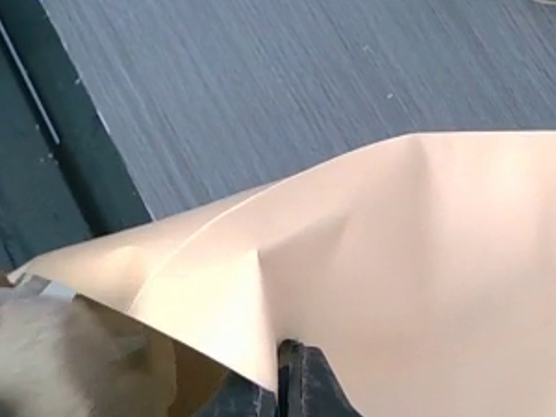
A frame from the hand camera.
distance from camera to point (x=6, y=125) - 0.514 m.
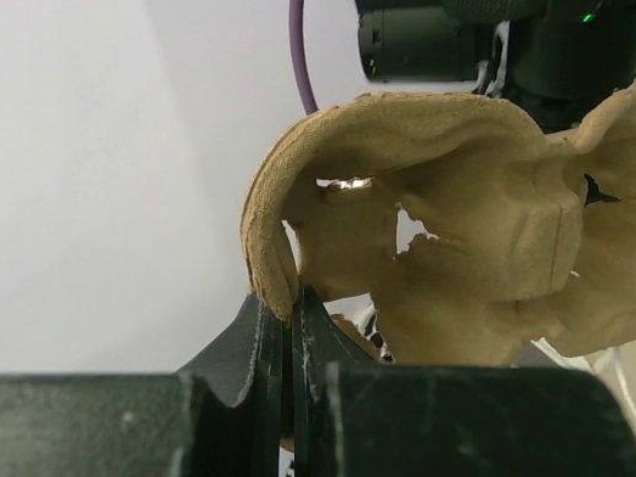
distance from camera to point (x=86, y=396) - 0.032 m.
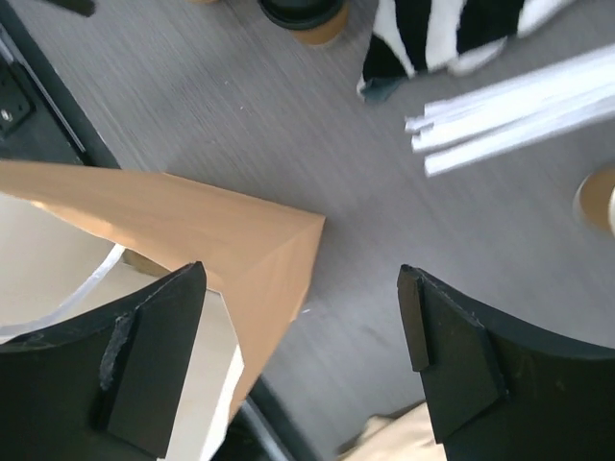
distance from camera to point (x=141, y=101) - 0.462 m.
